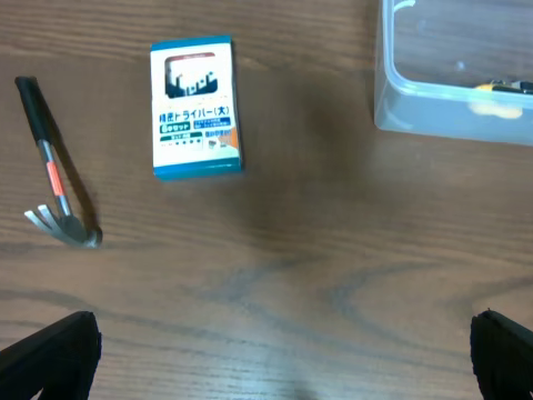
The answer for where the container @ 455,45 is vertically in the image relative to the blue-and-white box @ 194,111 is up.
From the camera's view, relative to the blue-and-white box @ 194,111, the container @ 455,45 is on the right.
